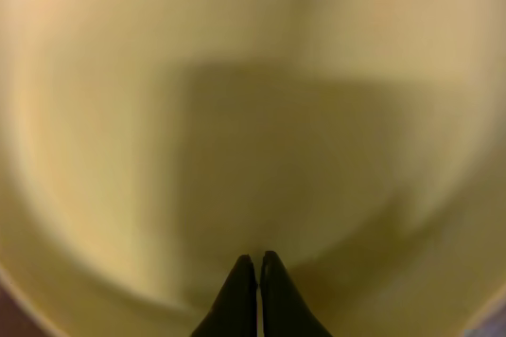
Measured at the fingertips, my distance to the pale yellow plate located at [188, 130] is 5.4 cm.
